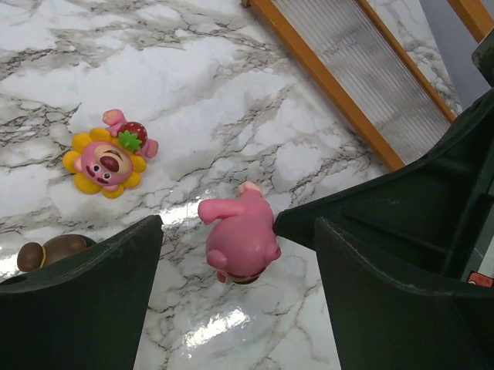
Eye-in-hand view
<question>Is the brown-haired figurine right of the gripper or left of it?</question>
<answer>left</answer>
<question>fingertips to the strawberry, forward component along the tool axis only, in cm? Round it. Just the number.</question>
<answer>9</answer>
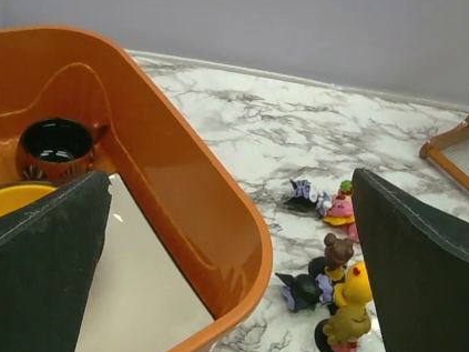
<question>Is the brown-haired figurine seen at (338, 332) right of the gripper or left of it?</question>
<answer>right</answer>
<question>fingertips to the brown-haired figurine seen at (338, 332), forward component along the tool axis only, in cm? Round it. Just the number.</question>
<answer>4</answer>
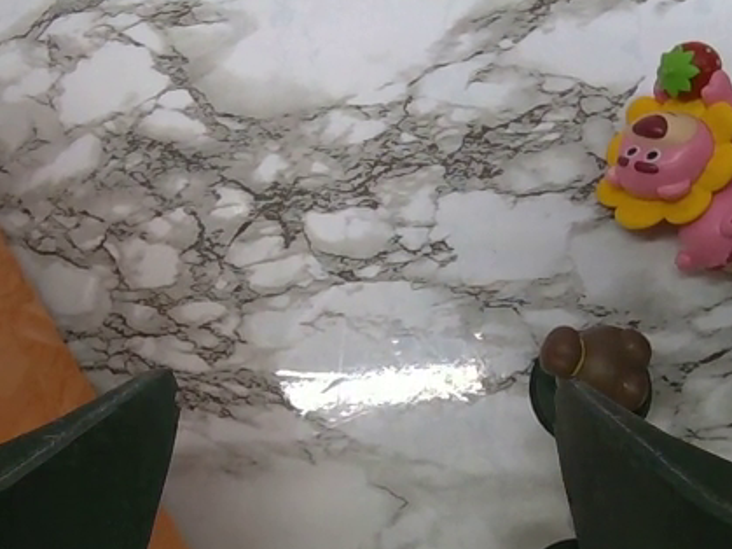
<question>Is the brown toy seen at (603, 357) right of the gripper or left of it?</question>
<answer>right</answer>
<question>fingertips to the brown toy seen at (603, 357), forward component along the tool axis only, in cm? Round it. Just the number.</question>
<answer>5</answer>
